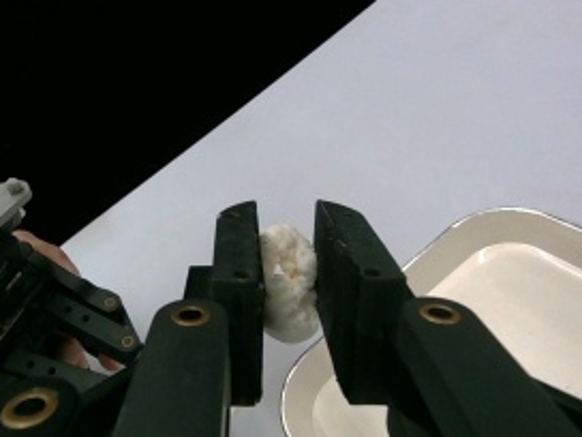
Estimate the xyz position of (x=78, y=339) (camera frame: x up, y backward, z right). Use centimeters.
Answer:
(-5.5, -20.4, -9.7)

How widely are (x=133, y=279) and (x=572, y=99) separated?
32.8 centimetres

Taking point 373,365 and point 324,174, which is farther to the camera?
point 324,174

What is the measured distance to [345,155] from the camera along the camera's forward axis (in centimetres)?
35.3

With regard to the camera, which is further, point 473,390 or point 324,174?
point 324,174

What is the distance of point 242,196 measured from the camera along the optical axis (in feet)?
1.257

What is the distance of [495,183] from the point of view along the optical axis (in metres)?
0.267

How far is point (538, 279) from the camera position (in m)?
0.215

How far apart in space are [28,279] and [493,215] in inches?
8.50

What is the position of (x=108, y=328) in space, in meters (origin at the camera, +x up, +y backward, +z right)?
(-0.049, -0.200, -0.081)

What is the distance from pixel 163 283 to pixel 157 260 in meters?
0.035

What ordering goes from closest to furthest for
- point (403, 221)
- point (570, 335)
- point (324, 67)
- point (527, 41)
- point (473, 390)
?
1. point (473, 390)
2. point (570, 335)
3. point (403, 221)
4. point (527, 41)
5. point (324, 67)

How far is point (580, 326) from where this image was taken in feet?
0.637

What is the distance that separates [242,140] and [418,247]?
24.2cm

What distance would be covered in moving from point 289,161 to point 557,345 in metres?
0.239

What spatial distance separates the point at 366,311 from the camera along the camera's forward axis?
3.02 inches

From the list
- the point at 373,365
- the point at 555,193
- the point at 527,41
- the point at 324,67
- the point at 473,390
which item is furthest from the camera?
the point at 324,67

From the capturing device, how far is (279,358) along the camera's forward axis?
0.829ft

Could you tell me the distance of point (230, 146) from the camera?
0.455m

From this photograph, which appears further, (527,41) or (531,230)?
(527,41)

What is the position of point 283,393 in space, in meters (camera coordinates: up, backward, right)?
(-0.080, -0.216, -0.004)

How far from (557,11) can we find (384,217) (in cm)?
20.8

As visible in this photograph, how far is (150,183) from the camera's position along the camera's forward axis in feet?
1.598
